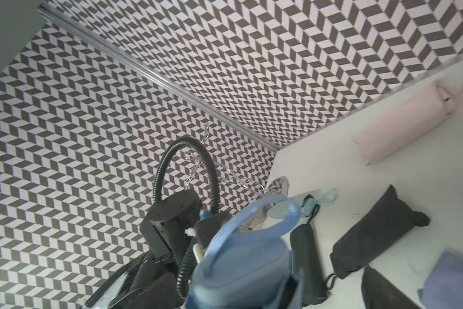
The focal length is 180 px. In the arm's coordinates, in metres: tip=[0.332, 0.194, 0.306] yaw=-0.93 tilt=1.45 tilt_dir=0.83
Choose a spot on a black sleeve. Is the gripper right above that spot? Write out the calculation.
Black sleeve: at (377, 238)
Going straight down, the gripper lands: below the image
Error right in the image ≈ -0.036 m
Error up in the image ≈ 0.139 m
Image right, in the arm's axes = (cos(yaw), sin(yaw)) = (cos(-0.93), sin(-0.93)) = (0.598, -0.802)
Image up, in the arm's axes = (-sin(yaw), cos(yaw)) = (0.802, 0.598)
Move = error right × image right + error up × image up = -0.036 × (0.598, -0.802) + 0.139 × (0.802, 0.598) = (0.090, 0.112) m
Goal = tip + move = (0.332, 0.194) + (0.090, 0.112) = (0.422, 0.306) m
Distance to move = √(0.090² + 0.112²) = 0.144 m
Lined up (within 0.02 m)? 0.144 ≥ 0.02, so no
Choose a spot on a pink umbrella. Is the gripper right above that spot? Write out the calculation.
Pink umbrella: at (403, 123)
Going straight down, the gripper lands: below the image
Error right in the image ≈ 0.111 m
Error up in the image ≈ 0.303 m
Image right, in the arm's axes = (cos(yaw), sin(yaw)) = (cos(-0.93), sin(-0.93)) = (0.598, -0.802)
Image up, in the arm's axes = (-sin(yaw), cos(yaw)) = (0.802, 0.598)
Move = error right × image right + error up × image up = 0.111 × (0.598, -0.802) + 0.303 × (0.802, 0.598) = (0.309, 0.092) m
Goal = tip + move = (0.332, 0.194) + (0.309, 0.092) = (0.641, 0.286) m
Distance to move = √(0.309² + 0.092²) = 0.322 m
Lined up (within 0.02 m)? 0.322 ≥ 0.02, so no
